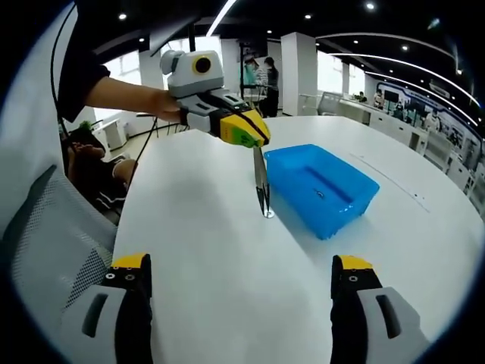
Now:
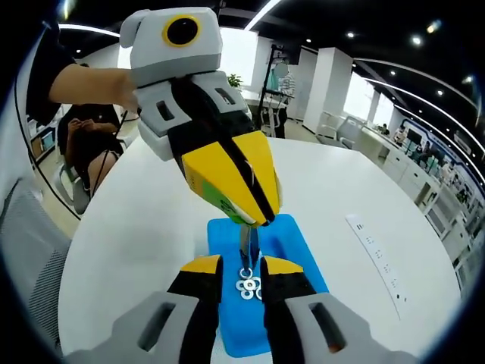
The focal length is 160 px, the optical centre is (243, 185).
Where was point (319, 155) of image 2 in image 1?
[311, 122]
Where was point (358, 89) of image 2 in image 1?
[326, 66]
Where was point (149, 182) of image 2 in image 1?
[186, 161]
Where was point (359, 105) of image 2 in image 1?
[331, 80]
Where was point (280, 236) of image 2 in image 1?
[311, 164]
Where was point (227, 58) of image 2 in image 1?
hidden
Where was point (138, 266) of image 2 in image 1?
[210, 212]
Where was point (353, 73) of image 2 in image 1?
[318, 52]
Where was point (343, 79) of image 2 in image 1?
[311, 59]
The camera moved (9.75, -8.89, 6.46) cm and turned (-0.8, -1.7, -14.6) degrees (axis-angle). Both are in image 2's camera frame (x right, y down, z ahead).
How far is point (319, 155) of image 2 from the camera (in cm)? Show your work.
Match in image 1: (311, 122)
Lens distortion: too large to triangulate
Estimated depth ≈ 58.5 cm
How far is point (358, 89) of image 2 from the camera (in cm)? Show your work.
Match in image 1: (326, 66)
Lens distortion: too large to triangulate
Estimated depth ≈ 333.3 cm
